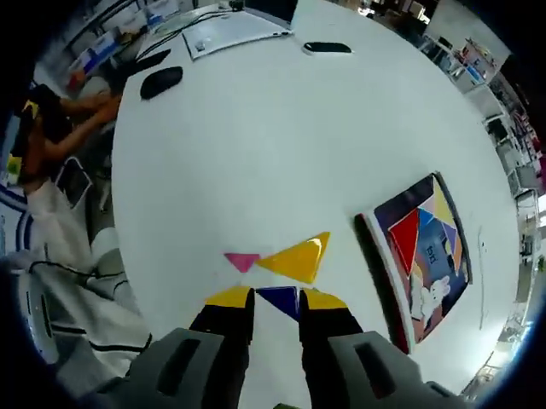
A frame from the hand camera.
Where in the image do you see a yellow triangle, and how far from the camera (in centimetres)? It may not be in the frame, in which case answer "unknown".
<297, 258>, 17.5 centimetres
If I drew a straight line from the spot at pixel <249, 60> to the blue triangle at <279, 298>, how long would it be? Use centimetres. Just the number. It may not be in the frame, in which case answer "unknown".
37.8
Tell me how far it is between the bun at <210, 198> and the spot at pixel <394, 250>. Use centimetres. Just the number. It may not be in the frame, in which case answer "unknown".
unknown
